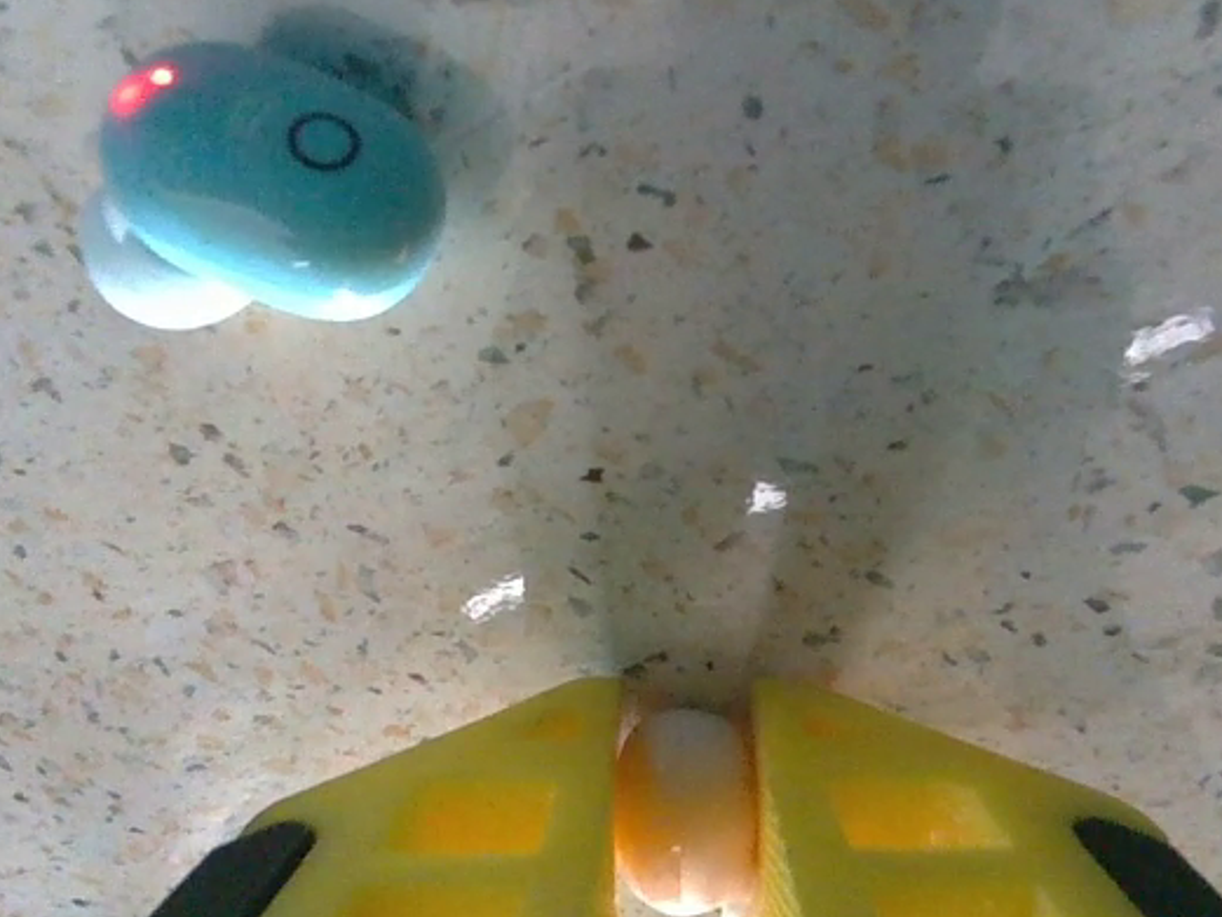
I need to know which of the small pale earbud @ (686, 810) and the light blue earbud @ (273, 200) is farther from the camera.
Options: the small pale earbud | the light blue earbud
the small pale earbud
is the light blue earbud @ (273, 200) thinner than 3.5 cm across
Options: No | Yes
Yes
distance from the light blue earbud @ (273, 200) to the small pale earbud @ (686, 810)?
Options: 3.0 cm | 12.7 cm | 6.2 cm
6.2 cm
